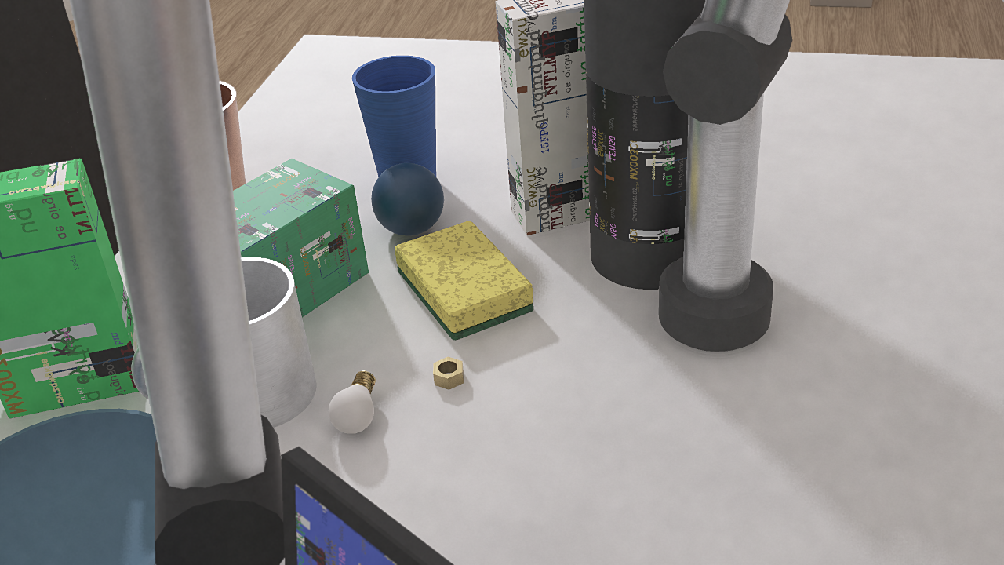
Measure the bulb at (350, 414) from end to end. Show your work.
Actual size ≈ 3.2 cm
Endpoints: (350, 433), (352, 382)
Apparent size = sqrt((352 - 350)^2 + (433 - 382)^2) = 51 px
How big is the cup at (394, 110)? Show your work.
Actual size ≈ 9.0 cm
Endpoints: (393, 56), (395, 164)
Apparent size = sqrt((395 - 393)^2 + (164 - 56)^2) = 108 px
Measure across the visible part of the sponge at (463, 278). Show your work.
Actual size ≈ 7.0 cm
Endpoints: (427, 308), (499, 250)
Apparent size = sqrt((499 - 427)^2 + (308 - 250)^2) = 92 px
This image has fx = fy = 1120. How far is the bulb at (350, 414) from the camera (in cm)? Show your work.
Distance from the camera = focal length * actual size / apparent size = 1120 * 3.2 / 51 = 70.3 cm
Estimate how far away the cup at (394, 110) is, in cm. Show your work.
Distance from the camera = focal length * actual size / apparent size = 1120 * 9.0 / 108 = 93.3 cm
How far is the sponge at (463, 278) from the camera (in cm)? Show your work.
Distance from the camera = focal length * actual size / apparent size = 1120 * 7.0 / 92 = 85.2 cm
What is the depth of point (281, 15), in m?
3.684
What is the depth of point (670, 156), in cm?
74.6
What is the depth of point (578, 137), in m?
0.841
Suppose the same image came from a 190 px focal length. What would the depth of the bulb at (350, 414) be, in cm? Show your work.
Distance from the camera = focal length * actual size / apparent size = 190 * 3.2 / 51 = 11.9 cm
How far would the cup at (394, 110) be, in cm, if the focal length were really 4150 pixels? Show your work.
Distance from the camera = focal length * actual size / apparent size = 4150 * 9.0 / 108 = 345.8 cm
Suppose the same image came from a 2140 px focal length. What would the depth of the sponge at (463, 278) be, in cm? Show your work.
Distance from the camera = focal length * actual size / apparent size = 2140 * 7.0 / 92 = 162.8 cm
